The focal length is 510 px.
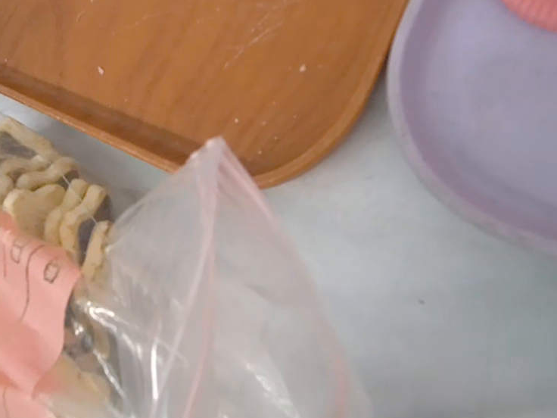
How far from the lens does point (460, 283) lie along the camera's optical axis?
0.422 feet

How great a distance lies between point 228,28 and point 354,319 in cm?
8.6

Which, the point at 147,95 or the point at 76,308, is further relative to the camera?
the point at 147,95

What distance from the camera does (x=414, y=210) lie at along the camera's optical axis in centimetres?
13.4

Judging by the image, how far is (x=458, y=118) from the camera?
0.130 metres

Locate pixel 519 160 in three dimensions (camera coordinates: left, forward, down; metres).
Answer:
(-0.049, 0.125, -0.010)

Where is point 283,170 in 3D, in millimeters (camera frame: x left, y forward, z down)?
(0, 131, -9)

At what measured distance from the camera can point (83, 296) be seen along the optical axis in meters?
0.106

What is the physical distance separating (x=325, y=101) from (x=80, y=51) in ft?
0.313

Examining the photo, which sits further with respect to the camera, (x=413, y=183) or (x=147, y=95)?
(x=147, y=95)

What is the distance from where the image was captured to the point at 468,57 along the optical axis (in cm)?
13.1

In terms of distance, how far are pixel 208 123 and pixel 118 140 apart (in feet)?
0.093

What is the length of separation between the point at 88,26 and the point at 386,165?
11.5cm

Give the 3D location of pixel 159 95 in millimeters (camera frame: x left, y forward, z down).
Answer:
(40, 161, -35)

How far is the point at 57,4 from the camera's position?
0.184m

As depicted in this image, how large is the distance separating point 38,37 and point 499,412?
0.607 ft

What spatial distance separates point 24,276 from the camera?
111 mm

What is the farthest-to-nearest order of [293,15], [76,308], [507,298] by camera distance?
[293,15], [507,298], [76,308]

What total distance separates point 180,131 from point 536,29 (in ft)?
0.299

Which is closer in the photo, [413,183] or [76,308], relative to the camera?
[76,308]

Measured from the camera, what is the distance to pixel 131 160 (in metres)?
0.164

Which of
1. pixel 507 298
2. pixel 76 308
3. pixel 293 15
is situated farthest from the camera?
pixel 293 15

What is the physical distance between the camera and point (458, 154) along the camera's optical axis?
130mm
